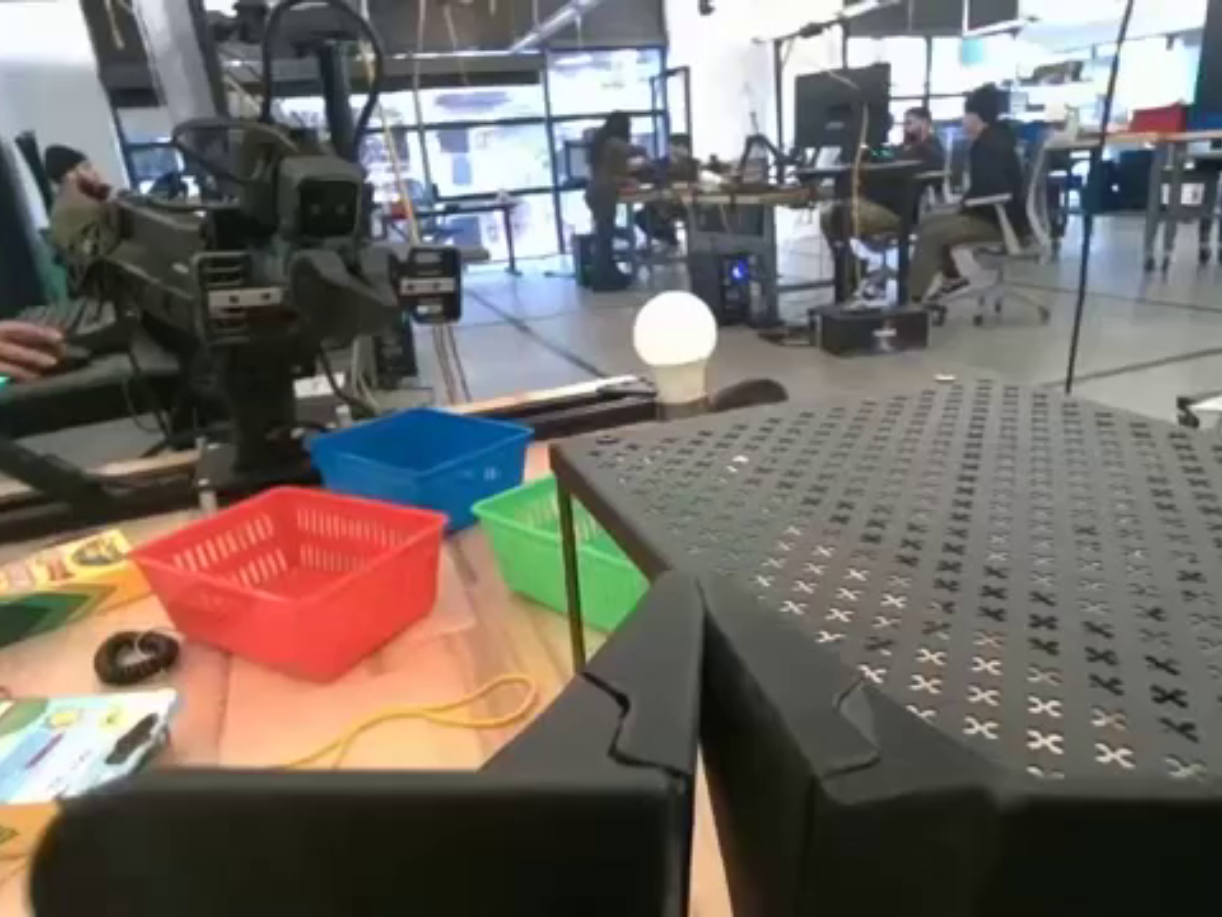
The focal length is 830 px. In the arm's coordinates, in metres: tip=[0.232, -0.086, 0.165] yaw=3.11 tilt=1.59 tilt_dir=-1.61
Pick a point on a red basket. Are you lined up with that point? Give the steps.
Red basket: pixel (311, 610)
Where the gripper would land, going straight down: (720, 902)
Offset right in the picture ≈ -0.179 m
Offset up in the picture ≈ 0.266 m
Picture right, in the arm's axes = (cos(yaw), sin(yaw)) = (cos(3.11), sin(3.11)) = (-1.000, 0.032)
Picture up, in the arm's axes = (-sin(yaw), cos(yaw)) = (-0.032, -1.000)
Move = offset right * picture right + offset up * picture up = -0.179 * (-1.000, 0.032) + 0.266 * (-0.032, -1.000) = (0.170, -0.272) m
Target = tip + move = (0.232, -0.086) + (0.170, -0.272) = (0.402, -0.358) m
Distance to move = sqrt(0.170^2 + (-0.272)^2) = 0.321 m
Lined up (within 0.02 m)? 0.321 >= 0.02, so no
